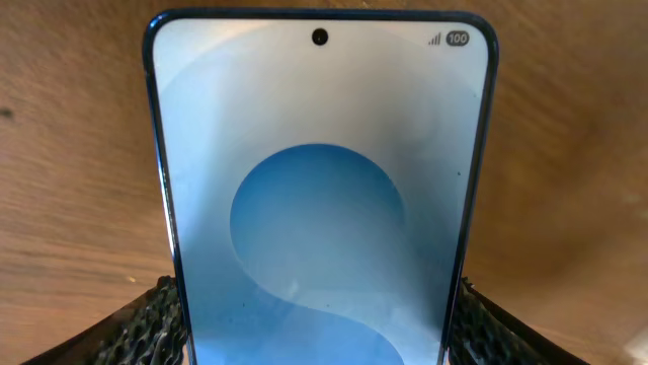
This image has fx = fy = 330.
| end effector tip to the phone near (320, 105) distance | 6cm |
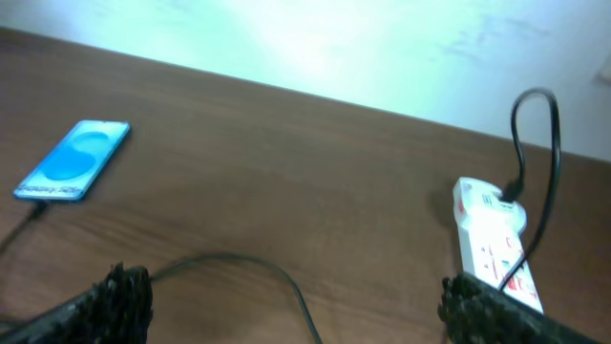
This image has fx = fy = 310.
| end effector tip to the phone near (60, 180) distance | 40cm |
